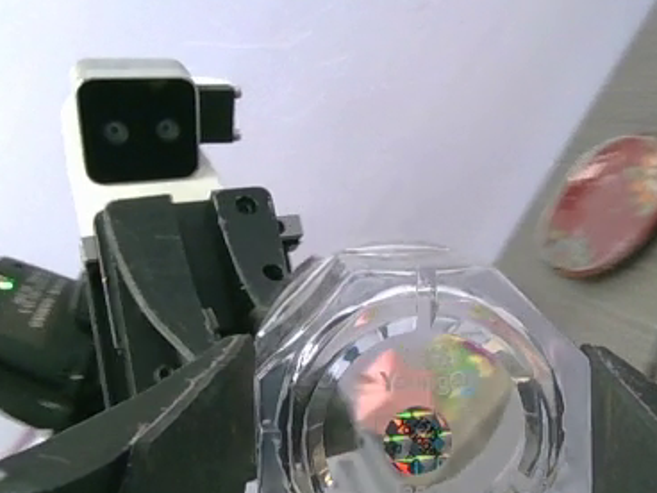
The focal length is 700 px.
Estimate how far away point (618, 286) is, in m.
0.611
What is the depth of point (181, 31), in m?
0.660
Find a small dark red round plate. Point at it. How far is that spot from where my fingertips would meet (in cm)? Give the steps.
Where the fingertips would meet: pixel (421, 360), depth ≈ 14.9 cm
Small dark red round plate: pixel (620, 188), depth ≈ 66.6 cm
Ahead = object depth − fingertip depth = 66.6 − 14.9 = 51.7 cm
Right of the fingertips ≈ 18.0 cm
Down from the fingertips ≈ -10.1 cm
Total distance = √(ahead² + right² + down²) = √(51.7² + 18.0² + (-10.1)²) = 55.7 cm
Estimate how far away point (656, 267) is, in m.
0.587
